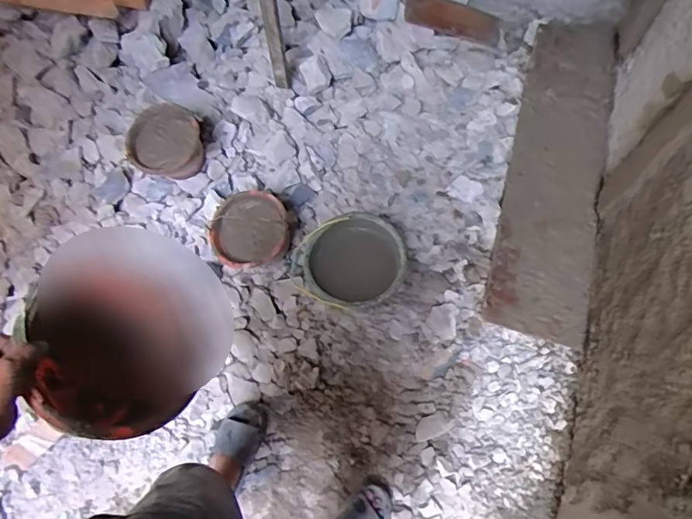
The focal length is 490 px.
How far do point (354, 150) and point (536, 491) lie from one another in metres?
1.244

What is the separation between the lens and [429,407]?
1406mm

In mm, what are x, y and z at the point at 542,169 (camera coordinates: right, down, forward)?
(683, -315, 1699)

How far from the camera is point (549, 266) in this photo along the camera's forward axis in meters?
1.503

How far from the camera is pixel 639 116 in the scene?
4.966ft

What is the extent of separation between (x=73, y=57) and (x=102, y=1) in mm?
298

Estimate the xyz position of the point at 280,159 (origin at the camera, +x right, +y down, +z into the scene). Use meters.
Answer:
(-0.237, -0.363, 1.778)

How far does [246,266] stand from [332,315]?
316 mm

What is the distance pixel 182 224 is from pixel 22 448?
32.41 inches

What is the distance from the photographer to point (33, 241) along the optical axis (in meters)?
1.808

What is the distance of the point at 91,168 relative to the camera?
190.6cm

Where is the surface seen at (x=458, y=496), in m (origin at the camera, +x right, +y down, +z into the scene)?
(0.307, 0.649, 1.331)

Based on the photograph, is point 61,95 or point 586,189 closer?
point 586,189

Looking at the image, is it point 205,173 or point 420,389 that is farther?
point 205,173

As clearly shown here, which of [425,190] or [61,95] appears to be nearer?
[425,190]

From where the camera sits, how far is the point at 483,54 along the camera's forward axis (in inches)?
83.69

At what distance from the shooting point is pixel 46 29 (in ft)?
7.370

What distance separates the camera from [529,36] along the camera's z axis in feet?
6.876

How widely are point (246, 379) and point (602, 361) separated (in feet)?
3.238

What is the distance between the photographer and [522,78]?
1.973 meters

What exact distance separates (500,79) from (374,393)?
53.81 inches

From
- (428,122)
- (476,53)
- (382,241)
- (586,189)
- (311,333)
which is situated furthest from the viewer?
(476,53)

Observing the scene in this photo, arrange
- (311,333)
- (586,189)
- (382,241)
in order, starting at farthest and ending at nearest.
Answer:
(586,189) → (311,333) → (382,241)
